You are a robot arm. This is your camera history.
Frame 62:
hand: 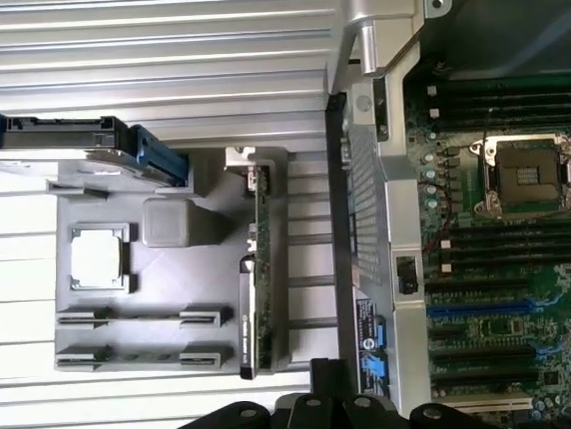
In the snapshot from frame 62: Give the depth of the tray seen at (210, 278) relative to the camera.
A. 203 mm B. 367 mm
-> B
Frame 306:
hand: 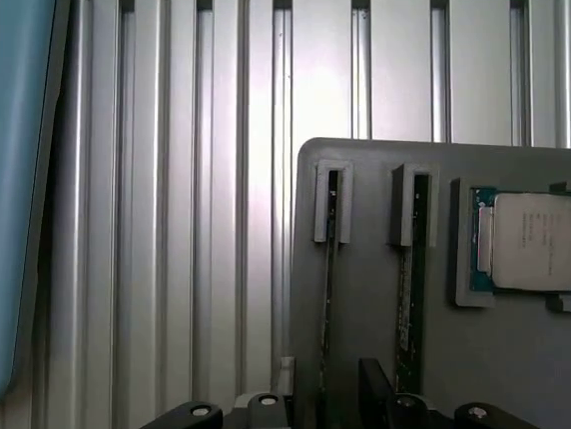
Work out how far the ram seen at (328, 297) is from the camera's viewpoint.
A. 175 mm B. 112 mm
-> A
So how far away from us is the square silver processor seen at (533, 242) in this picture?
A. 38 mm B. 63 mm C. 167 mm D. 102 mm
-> C
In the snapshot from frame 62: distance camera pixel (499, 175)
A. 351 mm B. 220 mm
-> A
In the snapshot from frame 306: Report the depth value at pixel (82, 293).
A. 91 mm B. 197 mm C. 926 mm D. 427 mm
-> B
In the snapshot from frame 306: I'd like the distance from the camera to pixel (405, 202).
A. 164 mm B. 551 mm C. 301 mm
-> A
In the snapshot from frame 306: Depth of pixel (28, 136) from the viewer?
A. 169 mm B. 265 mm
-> A
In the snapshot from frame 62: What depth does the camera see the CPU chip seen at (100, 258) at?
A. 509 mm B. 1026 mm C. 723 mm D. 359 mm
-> D
